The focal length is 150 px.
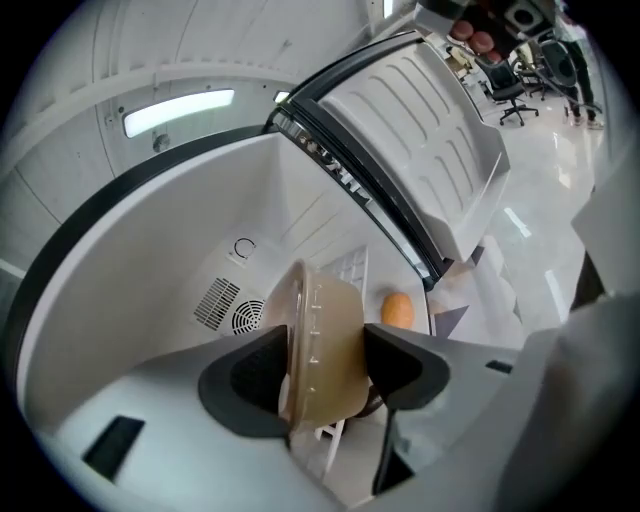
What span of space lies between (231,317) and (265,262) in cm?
13.1

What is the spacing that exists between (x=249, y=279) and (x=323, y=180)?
228 mm

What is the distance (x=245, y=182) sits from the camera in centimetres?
19.1

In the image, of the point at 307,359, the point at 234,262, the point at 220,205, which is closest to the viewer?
the point at 307,359

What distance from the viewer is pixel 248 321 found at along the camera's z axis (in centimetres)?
24.3

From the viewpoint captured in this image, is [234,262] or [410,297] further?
[410,297]

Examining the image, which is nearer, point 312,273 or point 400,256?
point 312,273

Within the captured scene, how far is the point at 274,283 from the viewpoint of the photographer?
308 millimetres

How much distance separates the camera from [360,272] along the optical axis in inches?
9.97

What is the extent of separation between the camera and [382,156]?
0.188 meters

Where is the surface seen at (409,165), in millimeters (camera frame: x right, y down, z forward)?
(146, -148, 211)

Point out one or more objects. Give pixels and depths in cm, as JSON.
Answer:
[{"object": "container", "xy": [323, 329], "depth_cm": 7.5}]

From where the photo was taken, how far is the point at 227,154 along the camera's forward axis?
115 mm

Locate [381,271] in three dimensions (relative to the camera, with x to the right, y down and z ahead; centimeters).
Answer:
(13.3, 4.0, 32.5)

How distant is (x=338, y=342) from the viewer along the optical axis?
75mm

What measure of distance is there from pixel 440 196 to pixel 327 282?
304mm

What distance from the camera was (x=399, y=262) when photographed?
0.300 metres

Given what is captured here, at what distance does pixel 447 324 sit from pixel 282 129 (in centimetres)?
49.0
